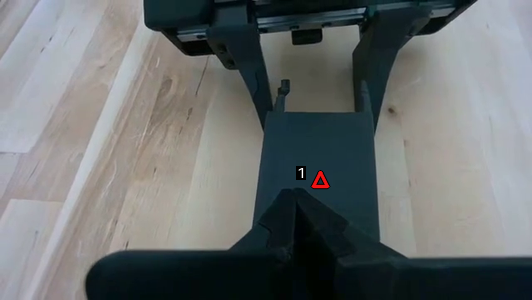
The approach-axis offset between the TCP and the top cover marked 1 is 1 centimeter.
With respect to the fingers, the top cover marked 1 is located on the right.
